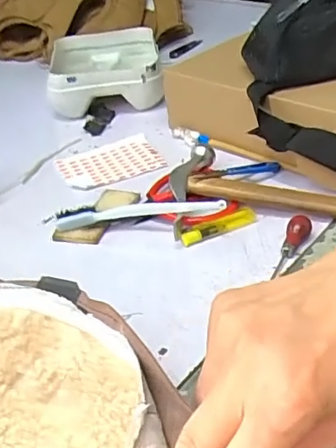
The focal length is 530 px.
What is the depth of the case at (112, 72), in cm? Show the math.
Edges: (47, 77), (162, 77)
Physical size ≈ 17.2 cm
Size in the image = 162 − 47 = 115 px
Depth = focal length × physical size ÷ size in the image = 530 × 17.2 ÷ 115 = 79.3 cm
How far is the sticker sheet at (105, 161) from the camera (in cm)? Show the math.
Edges: (63, 178), (156, 149)
Physical size ≈ 11.8 cm
Size in the image = √((156 − 63)² + (178 − 149)²) = 97 px
Depth = focal length × physical size ÷ size in the image = 530 × 11.8 ÷ 97 = 64.5 cm
